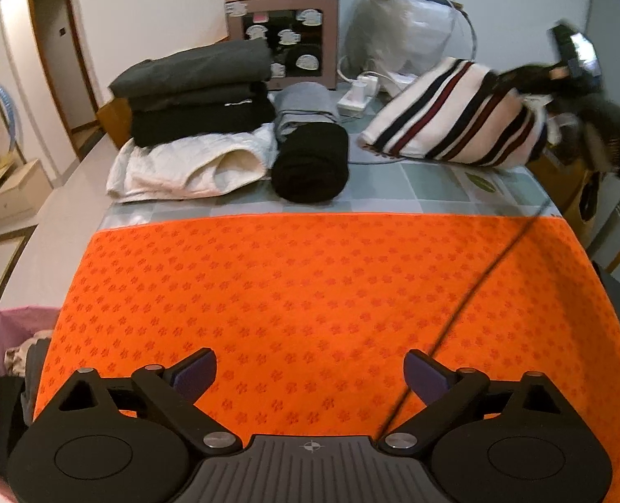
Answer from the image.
**Question:** Where in the image do you see the white quilted garment, and how far from the camera (in cm)? If it isn't there, say "absent".
**Answer:** [184, 168], 39.3cm

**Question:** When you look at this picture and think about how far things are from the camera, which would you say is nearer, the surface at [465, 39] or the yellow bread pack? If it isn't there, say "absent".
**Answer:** absent

**Question:** Where in the image can you see an orange mat? If it isn't there, say "absent".
**Answer:** [316, 279]

**Question:** How far off is the white plastic bag from whoever took this picture? If it isn't there, say "absent".
**Answer:** About 53.0cm.

